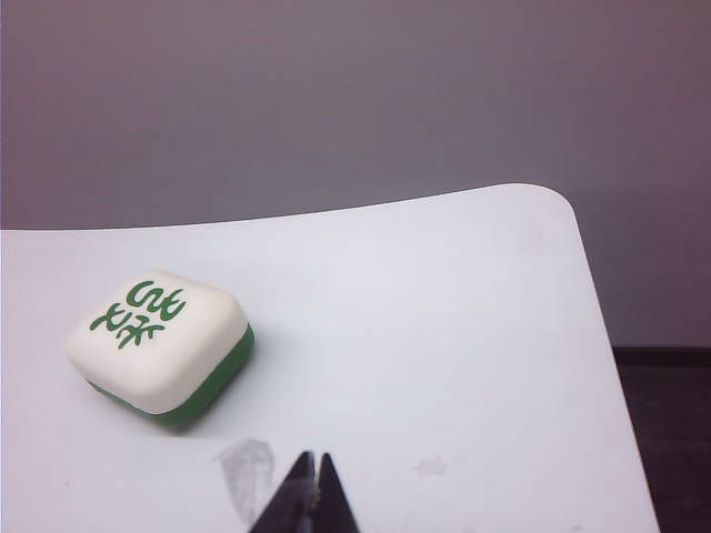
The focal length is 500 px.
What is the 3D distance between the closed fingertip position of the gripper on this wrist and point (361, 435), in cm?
20.9

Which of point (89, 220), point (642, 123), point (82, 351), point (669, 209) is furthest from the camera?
point (89, 220)

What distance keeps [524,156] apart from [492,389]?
1.598 ft

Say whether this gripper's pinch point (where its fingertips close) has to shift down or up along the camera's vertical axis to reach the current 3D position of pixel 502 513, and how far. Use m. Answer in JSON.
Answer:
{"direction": "down", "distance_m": 0.085}

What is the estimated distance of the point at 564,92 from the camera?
2.099 ft

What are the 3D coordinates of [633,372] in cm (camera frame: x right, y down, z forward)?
(60.4, 23.9, 112.8)

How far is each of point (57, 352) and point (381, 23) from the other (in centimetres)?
49.9

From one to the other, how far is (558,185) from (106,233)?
591 millimetres

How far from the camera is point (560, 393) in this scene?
0.957 ft

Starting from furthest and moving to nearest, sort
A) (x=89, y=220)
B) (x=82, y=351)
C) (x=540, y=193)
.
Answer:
(x=89, y=220), (x=540, y=193), (x=82, y=351)

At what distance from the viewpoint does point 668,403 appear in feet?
3.494

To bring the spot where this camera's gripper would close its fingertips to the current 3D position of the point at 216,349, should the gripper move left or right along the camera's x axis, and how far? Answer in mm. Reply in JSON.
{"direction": "left", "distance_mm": 81}

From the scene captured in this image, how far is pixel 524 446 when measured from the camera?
0.272 metres

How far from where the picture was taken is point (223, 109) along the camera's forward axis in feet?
2.417

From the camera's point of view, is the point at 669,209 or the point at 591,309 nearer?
the point at 591,309

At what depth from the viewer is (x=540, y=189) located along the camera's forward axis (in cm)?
43.7

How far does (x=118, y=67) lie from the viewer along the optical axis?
0.721 metres

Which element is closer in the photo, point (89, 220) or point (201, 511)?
point (201, 511)

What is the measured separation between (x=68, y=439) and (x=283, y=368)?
0.148m

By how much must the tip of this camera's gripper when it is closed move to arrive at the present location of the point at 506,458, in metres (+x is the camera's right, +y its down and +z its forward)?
(0.086, 0.066, 0.174)

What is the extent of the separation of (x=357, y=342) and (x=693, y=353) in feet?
3.224

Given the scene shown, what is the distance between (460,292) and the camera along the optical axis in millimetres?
365

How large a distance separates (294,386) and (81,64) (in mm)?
648

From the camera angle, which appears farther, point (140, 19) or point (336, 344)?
point (140, 19)

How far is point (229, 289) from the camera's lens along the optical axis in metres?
0.418

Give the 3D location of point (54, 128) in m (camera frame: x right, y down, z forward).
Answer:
(-0.495, -0.221, 0.818)

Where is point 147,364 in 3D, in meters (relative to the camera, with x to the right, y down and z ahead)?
(-0.124, 0.057, 0.292)
